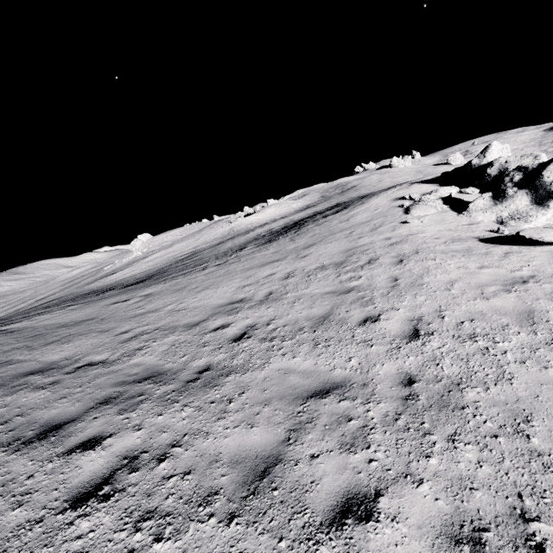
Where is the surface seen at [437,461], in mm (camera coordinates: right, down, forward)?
(1857, 2135, 3186)

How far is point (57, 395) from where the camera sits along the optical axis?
6277 mm

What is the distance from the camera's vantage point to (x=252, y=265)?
14.2 m

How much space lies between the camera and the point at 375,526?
8.78 feet

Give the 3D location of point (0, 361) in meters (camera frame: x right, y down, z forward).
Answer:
(-9.52, 2.93, 9.53)

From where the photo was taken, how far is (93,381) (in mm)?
6645

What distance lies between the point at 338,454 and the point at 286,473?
689mm

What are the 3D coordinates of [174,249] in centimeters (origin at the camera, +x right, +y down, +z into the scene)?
(-1677, -446, 4528)

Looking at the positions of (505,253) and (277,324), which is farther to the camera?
(505,253)

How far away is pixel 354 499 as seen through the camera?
9.66ft

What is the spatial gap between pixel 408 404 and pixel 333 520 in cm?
198

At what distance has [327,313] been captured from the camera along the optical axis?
289 inches

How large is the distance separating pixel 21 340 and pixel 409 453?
50.6 feet

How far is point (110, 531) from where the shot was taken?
3.07 m

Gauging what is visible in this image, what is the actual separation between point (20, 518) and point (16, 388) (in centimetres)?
504

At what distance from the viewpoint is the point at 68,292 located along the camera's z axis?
42688 millimetres

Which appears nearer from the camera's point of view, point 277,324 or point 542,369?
point 542,369

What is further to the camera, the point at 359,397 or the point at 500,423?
the point at 359,397

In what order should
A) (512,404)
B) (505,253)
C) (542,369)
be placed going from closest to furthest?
(512,404), (542,369), (505,253)

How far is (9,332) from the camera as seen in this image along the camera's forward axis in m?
14.7

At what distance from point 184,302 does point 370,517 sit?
9.95m

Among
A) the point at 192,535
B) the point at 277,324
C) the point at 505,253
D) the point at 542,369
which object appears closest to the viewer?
the point at 192,535

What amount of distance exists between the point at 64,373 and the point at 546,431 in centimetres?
990
